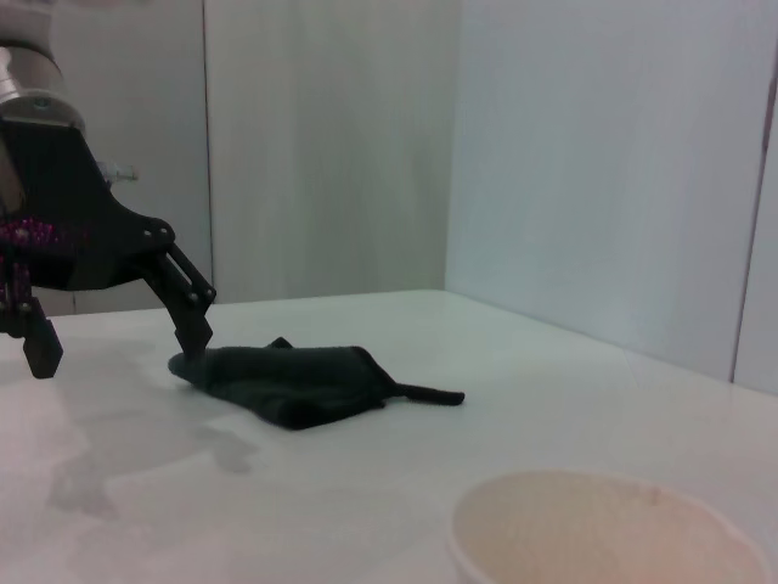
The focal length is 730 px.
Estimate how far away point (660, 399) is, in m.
0.529
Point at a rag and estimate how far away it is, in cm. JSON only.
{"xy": [298, 381], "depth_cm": 46.8}
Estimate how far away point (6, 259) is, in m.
0.332
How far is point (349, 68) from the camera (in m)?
1.245
